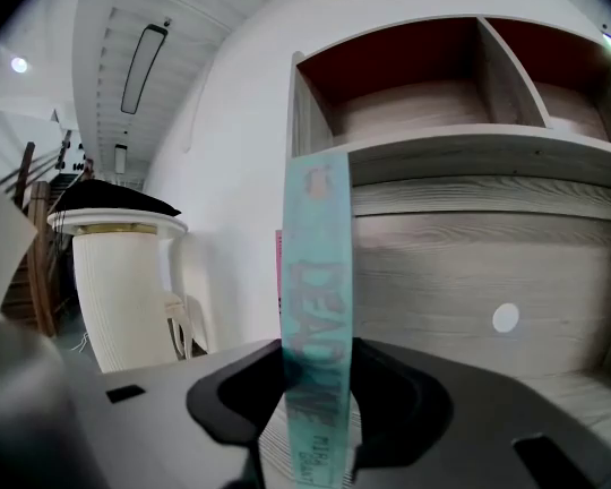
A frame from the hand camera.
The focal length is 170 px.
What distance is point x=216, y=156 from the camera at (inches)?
About 26.5 inches from the camera.
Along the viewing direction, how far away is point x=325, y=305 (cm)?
I'd say 8.2 centimetres.
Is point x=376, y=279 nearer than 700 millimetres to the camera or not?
yes
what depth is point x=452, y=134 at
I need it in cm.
Looks like 11.5 centimetres.
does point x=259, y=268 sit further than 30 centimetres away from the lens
yes
